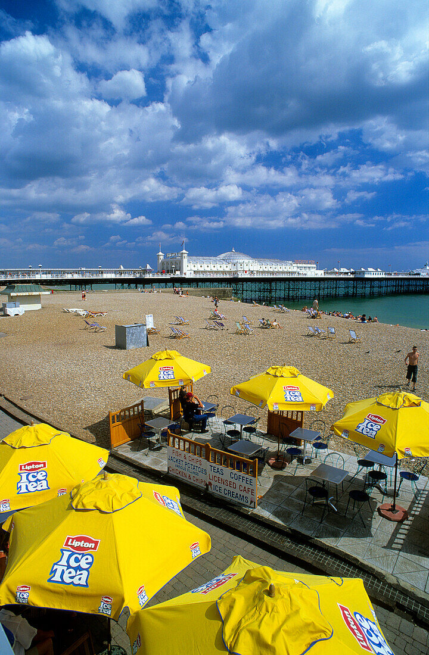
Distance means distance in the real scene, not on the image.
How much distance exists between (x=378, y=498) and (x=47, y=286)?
64473 millimetres

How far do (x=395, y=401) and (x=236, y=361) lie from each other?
9016mm

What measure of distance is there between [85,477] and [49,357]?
37.1ft

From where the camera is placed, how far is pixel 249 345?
1670 cm

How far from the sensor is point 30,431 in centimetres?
442

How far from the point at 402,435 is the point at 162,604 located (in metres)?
3.40

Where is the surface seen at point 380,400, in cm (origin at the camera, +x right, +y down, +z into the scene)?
(231, 101, 493)

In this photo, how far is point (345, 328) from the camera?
23.1 meters

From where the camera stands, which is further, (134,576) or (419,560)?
(419,560)

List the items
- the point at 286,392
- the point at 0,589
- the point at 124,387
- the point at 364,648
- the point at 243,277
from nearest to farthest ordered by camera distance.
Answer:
the point at 364,648 < the point at 0,589 < the point at 286,392 < the point at 124,387 < the point at 243,277

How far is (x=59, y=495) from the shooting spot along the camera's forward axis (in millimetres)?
4055

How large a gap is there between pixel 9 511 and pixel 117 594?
6.97ft

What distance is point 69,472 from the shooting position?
4.12 meters

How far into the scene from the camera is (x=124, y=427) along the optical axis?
286 inches

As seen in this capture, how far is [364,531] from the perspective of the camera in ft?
15.1

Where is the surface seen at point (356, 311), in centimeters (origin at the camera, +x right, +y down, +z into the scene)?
(2060, -230, 5169)

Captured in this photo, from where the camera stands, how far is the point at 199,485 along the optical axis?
571 cm

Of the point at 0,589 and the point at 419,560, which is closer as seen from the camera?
the point at 0,589

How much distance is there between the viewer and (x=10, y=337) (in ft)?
59.4

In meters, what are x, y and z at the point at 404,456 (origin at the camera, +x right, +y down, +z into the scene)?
(2.24, 1.52, 4.18)

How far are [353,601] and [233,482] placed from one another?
3.17 metres

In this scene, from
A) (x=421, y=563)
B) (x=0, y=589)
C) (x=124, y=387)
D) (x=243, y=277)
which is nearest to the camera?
(x=0, y=589)

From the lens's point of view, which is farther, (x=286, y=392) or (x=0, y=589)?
(x=286, y=392)
